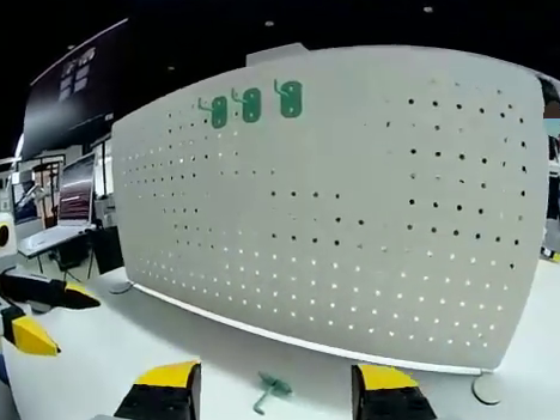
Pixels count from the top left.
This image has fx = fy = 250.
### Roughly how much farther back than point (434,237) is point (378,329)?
37 mm.

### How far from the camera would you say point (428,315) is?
232 mm.

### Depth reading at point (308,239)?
288 mm.

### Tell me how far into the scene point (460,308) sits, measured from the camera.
214 mm.

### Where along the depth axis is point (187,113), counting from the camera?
343 mm.

